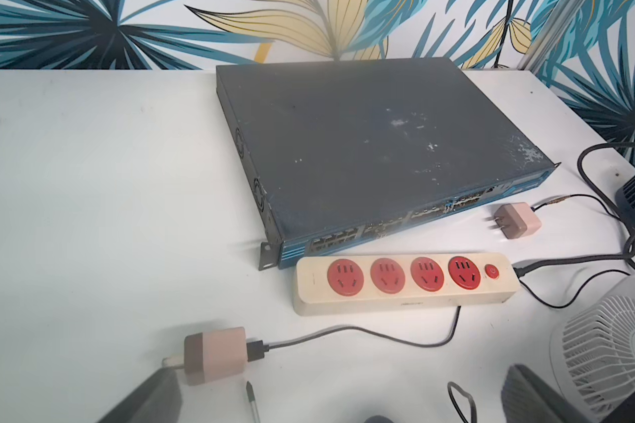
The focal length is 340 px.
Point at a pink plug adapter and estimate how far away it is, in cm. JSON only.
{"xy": [519, 222], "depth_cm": 44.5}
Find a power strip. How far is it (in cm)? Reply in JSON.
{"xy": [359, 283], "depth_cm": 33.0}
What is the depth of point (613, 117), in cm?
72.5
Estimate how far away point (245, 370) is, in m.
0.288
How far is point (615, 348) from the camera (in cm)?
31.9
